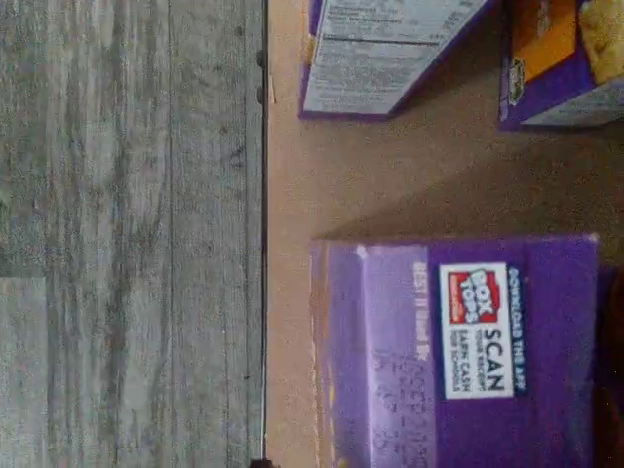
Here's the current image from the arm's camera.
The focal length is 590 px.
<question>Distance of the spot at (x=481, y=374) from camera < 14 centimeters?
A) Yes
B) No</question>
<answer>A</answer>
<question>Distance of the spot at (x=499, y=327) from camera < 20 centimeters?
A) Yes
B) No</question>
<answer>A</answer>
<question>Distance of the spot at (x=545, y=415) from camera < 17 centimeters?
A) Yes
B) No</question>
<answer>A</answer>
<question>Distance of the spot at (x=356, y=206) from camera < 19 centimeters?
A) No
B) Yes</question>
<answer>A</answer>
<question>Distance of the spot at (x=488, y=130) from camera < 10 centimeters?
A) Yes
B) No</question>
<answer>B</answer>
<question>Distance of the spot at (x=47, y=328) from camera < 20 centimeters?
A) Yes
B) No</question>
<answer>B</answer>
